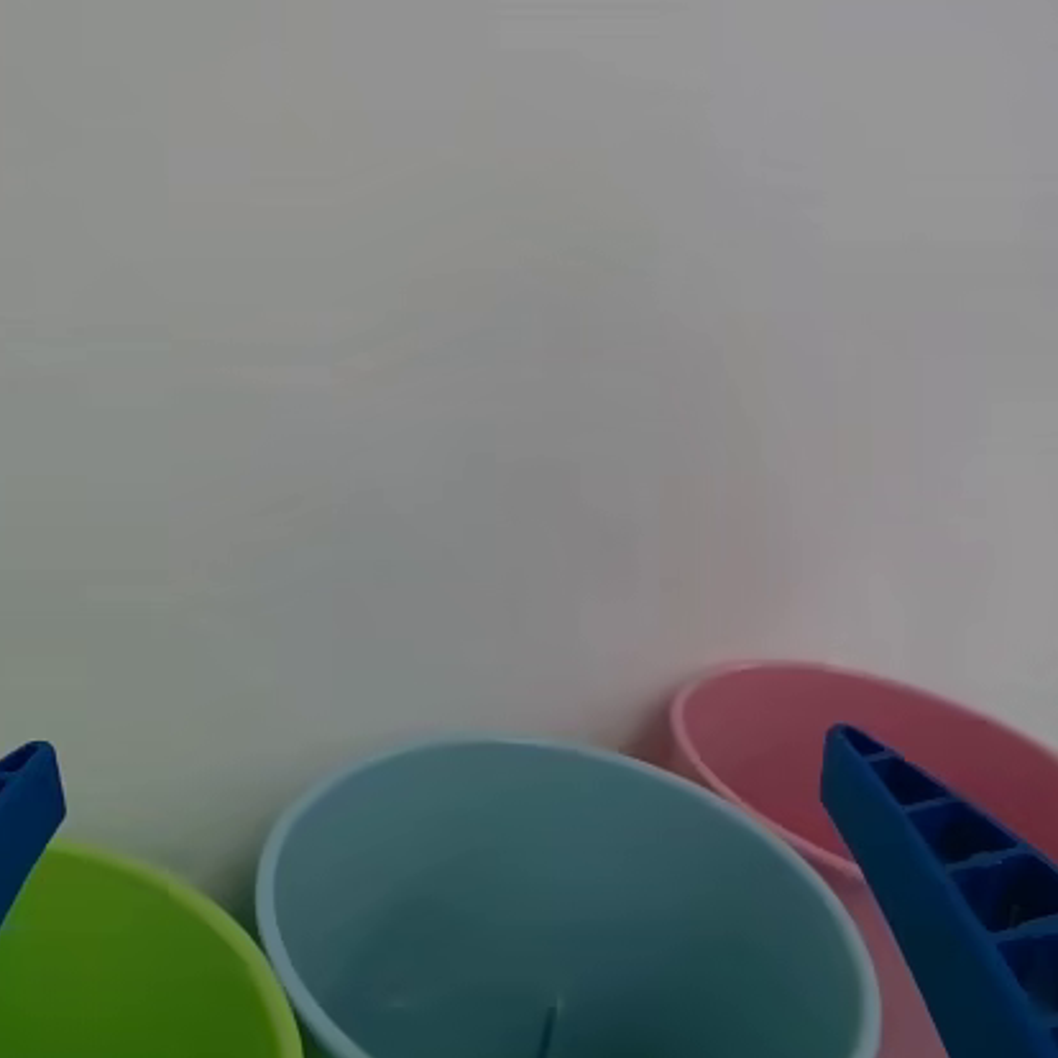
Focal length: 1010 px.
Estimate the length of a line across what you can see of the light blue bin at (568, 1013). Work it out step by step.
Actual span ≈ 14.0 cm
Edges: (300, 1017), (877, 1017)
Span in pixels = 877 − 300 = 577 px
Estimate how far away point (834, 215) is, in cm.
40.2
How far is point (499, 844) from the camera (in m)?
0.35
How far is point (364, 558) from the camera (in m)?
0.32
